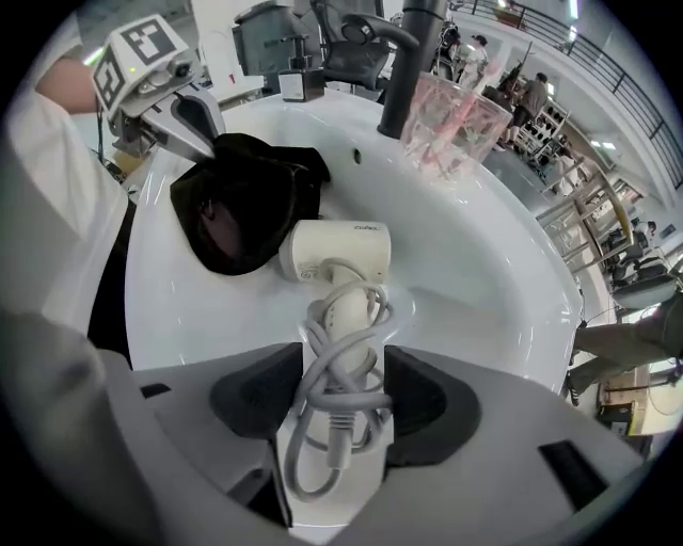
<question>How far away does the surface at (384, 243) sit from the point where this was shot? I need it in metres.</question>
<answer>roughly 0.156 m</answer>
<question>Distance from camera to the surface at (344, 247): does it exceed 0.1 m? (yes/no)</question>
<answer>yes</answer>
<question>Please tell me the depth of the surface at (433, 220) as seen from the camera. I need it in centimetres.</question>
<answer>roughly 14.8 cm</answer>
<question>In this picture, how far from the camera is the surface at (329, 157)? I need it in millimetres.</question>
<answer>roughly 225 mm</answer>
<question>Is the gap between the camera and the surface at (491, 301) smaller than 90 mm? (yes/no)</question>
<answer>no</answer>
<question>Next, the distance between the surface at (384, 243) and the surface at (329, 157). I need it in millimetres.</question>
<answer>roughly 176 mm</answer>
